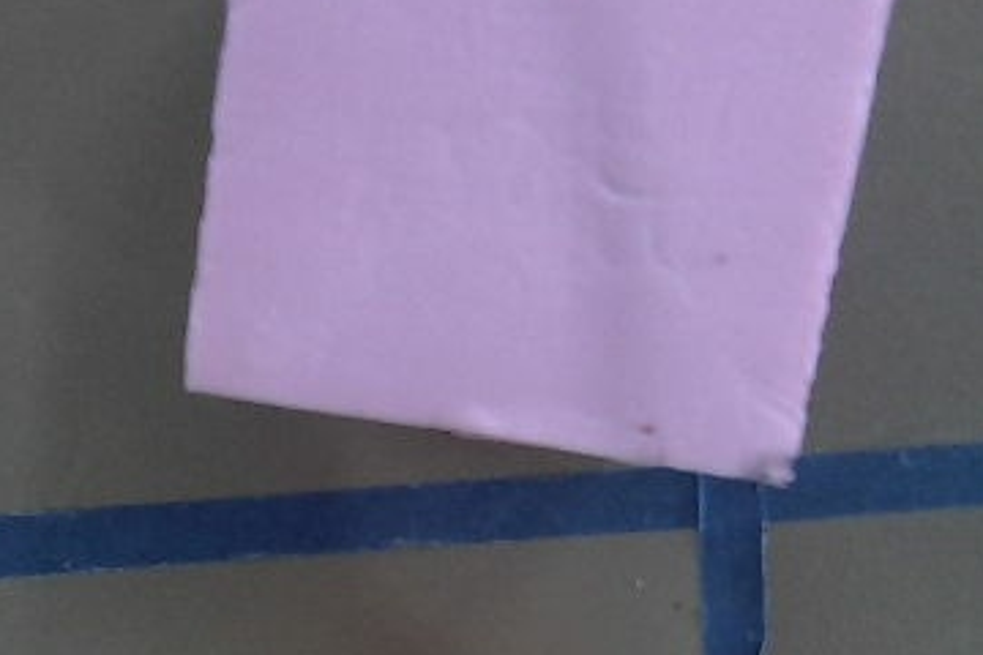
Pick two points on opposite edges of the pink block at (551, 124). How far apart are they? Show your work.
Real span ~ 6.1 cm
Opposite edges: (223, 71), (853, 174)
Span in pixels = sqrt((853 - 223)**2 + (174 - 71)**2) = 638 px
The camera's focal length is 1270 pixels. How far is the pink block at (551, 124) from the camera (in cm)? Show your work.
Distance = focal length * real span / span in pixels = 1270 * 6.1 / 638 = 12.1 cm
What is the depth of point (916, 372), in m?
0.18
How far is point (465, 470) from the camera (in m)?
0.19
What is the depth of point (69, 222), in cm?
18.0
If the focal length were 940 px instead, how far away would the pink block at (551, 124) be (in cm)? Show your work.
Distance = focal length * real span / span in pixels = 940 * 6.1 / 638 = 9.0 cm
